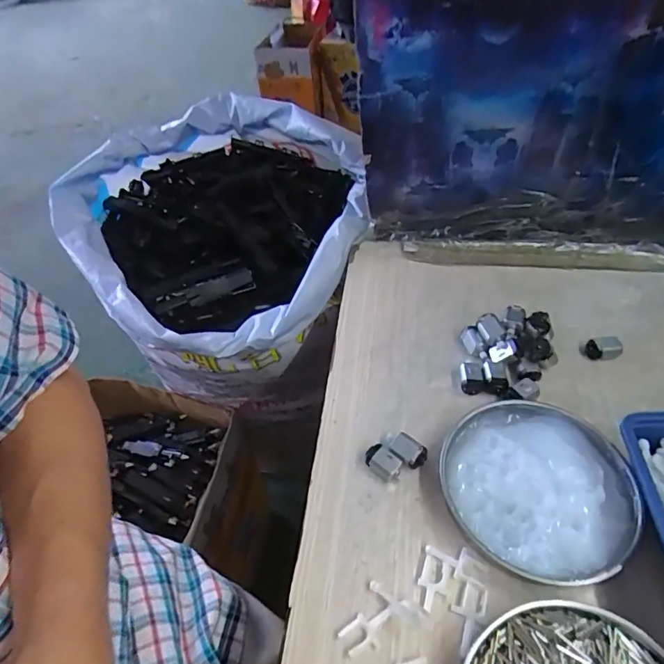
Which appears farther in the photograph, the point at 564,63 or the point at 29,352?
the point at 564,63

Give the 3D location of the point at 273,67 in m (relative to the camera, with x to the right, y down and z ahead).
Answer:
(-0.241, -1.081, 1.961)

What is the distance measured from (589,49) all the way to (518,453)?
1.111 feet

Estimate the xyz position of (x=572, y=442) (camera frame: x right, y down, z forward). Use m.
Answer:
(0.181, 0.083, 0.361)

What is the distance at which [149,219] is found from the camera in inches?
25.63

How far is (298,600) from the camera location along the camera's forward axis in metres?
0.32

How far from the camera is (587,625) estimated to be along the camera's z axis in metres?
0.28

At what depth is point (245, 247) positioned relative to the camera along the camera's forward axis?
637mm

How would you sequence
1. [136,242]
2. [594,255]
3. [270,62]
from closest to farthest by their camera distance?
[594,255]
[136,242]
[270,62]

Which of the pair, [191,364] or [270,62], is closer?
[191,364]

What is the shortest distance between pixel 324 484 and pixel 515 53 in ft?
1.27

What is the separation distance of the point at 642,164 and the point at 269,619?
0.55 metres

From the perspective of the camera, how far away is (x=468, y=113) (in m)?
0.45

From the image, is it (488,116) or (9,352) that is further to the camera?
(488,116)

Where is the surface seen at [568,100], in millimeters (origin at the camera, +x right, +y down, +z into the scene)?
(207, -202, 419)

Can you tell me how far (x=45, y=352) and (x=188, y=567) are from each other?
0.25 metres

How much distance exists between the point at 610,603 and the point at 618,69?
41.4 cm

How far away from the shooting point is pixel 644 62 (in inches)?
16.02

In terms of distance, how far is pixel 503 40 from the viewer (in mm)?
400

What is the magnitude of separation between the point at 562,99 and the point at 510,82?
1.87 inches

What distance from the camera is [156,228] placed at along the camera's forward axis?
643 mm

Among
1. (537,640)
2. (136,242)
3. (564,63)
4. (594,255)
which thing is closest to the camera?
(537,640)

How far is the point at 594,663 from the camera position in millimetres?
269
